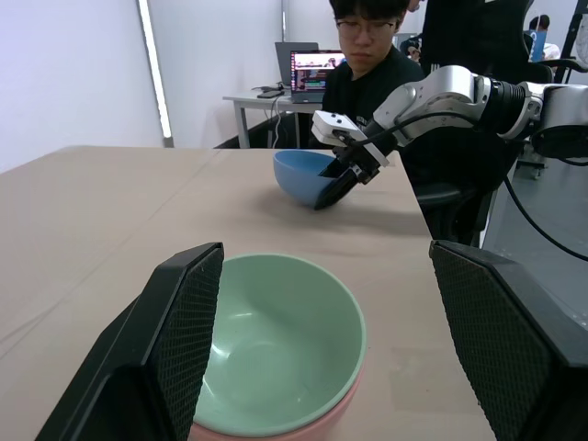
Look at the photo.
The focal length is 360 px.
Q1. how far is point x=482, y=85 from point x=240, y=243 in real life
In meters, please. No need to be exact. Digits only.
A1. 0.33

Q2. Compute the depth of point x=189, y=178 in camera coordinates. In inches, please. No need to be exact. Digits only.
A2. 27

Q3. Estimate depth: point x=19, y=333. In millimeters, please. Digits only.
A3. 331

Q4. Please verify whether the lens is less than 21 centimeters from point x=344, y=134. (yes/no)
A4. No

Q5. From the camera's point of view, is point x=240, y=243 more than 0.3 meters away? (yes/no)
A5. Yes

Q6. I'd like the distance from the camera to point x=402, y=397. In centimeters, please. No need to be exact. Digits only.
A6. 26

